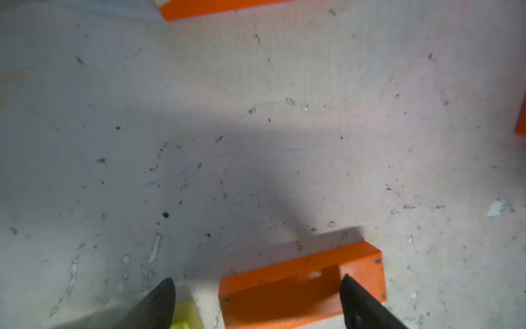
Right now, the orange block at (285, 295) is 0.016 m from the gripper tips.
